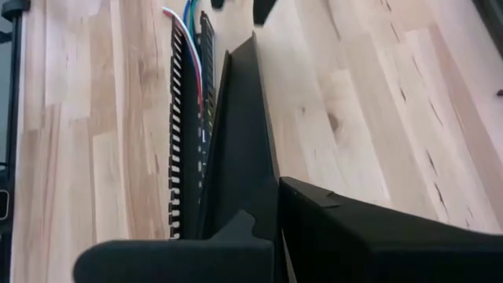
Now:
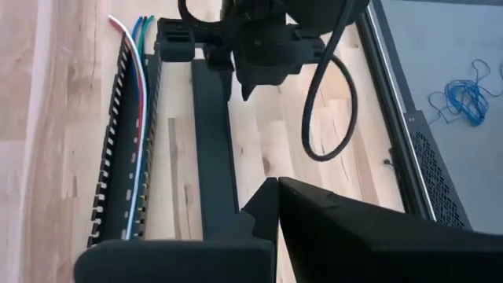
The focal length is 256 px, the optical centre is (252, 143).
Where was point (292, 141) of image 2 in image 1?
[360, 91]
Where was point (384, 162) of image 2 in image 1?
[498, 94]
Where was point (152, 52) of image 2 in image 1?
[200, 29]
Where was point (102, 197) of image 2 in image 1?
[176, 169]
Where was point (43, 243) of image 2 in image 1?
[141, 212]
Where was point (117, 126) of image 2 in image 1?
[182, 106]
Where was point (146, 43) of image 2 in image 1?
[196, 23]
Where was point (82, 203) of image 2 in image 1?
[163, 178]
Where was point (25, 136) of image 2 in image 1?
[116, 126]
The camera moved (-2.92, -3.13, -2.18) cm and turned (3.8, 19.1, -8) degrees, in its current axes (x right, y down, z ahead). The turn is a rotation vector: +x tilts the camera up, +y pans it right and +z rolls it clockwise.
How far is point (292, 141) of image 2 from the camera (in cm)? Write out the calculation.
Same point in image 1: (360, 91)
Lens distortion: small
Without the rotation = (360, 91) rotated by (-3.8, -19.1, 8) degrees = (273, 120)
Disparity in y = 120 - 141 = -21 px
Pixels from centre = 120 - 143 = -23 px
Depth = (focal length * move down - pixels from centre * move ahead) / disparity = (256 * (-3.13) - (-23) * (-2.18)) / (-21) = (-801.28 - 50.14) / (-21) = -851.42 / (-21) = 40.5 cm
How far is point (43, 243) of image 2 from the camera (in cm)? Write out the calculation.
Same point in image 1: (141, 212)
Lens distortion: small
Without the rotation = (141, 212) rotated by (-3.8, -19.1, 8) degrees = (-1, 223)
Disparity in x = -1 - 43 = -44 px
Pixels from centre = -1 - 252 = -253 px
Depth = (focal length * move right - pixels from centre * move ahead) / disparity = (256 * (-2.92) - (-253) * (-2.18)) / (-44) = (-747.52 - 551.54) / (-44) = -1299.06 / (-44) = 29.5 cm
